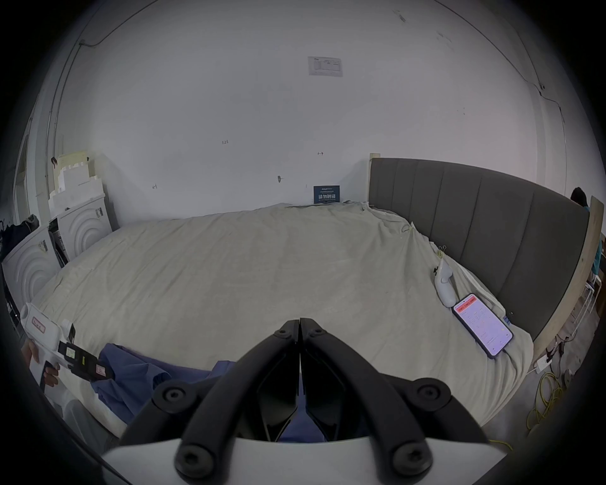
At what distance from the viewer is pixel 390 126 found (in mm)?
987

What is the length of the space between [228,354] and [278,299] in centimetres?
16.1

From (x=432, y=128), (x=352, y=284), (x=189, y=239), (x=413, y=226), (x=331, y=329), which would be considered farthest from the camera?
(x=432, y=128)

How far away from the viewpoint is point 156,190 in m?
1.030

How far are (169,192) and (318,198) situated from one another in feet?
3.622

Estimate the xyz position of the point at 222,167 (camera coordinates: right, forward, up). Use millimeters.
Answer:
(-534, 1036, 497)

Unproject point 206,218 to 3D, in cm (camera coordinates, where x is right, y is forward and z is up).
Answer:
(-57.7, 97.0, 14.7)

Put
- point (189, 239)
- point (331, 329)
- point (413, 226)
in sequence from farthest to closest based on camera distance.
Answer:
point (189, 239) → point (413, 226) → point (331, 329)

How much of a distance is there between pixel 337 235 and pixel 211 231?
1.844 ft

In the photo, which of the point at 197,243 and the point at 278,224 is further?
the point at 278,224

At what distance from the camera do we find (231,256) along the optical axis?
0.541 metres

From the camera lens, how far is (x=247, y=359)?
2.43 inches

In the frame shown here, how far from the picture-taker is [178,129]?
0.876m

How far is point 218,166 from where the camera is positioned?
1031 mm

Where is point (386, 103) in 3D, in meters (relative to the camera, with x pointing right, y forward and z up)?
(0.578, 0.911, 0.969)

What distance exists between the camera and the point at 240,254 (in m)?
0.551

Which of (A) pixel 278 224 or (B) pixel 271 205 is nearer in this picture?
(A) pixel 278 224

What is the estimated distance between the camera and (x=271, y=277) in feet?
1.461

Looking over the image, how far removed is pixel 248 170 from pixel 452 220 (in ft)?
3.634

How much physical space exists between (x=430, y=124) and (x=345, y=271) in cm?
142.9

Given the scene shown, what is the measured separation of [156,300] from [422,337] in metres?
0.612

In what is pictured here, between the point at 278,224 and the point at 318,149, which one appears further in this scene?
the point at 318,149

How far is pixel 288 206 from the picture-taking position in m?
1.072
